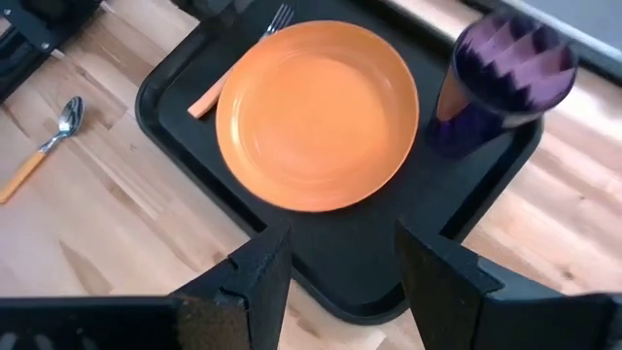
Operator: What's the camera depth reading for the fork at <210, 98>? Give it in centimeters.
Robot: 44 cm
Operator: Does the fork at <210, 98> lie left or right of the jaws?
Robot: left
